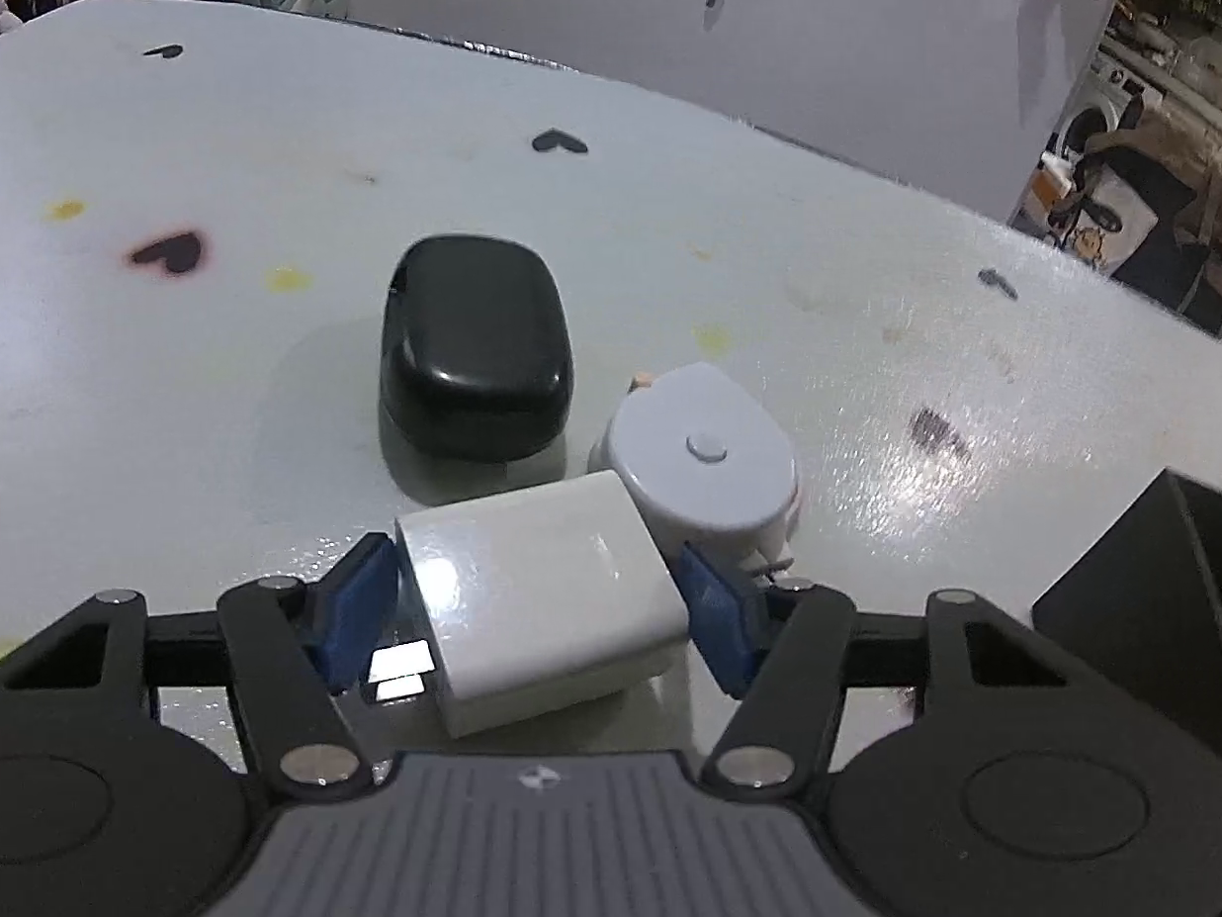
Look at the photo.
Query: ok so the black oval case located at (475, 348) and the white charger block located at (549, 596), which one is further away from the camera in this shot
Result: The black oval case
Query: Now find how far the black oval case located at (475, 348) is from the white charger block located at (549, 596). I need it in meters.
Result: About 0.071 meters
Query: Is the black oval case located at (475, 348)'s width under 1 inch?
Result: No
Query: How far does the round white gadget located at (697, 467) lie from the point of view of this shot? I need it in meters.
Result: About 0.179 meters
